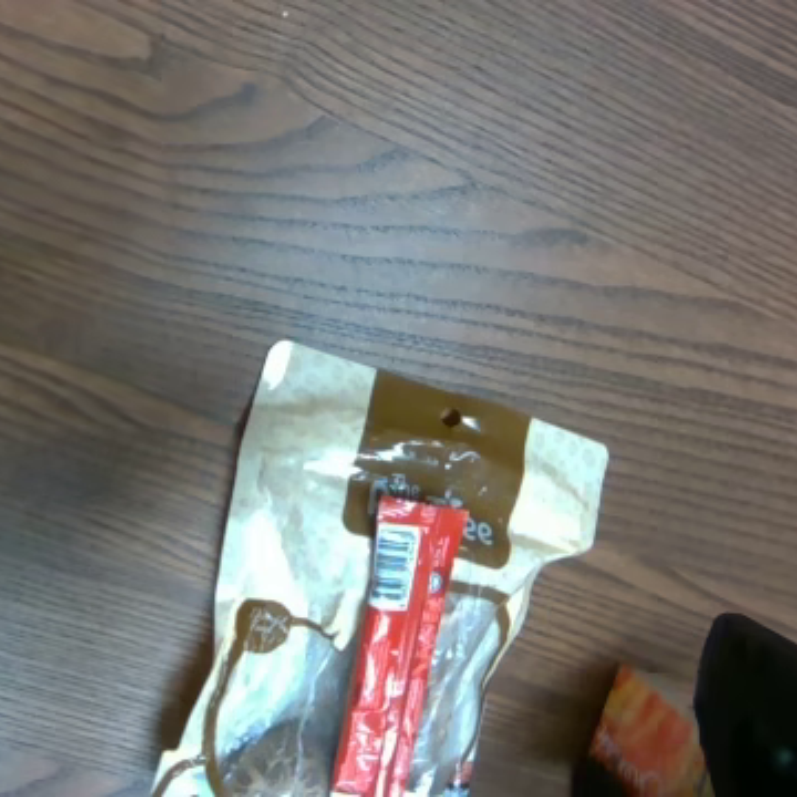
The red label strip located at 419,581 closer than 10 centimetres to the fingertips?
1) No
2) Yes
1)
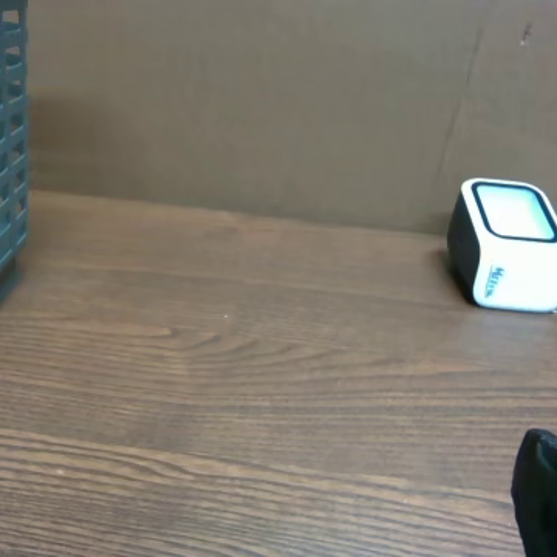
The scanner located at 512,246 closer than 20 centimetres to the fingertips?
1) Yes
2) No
2)
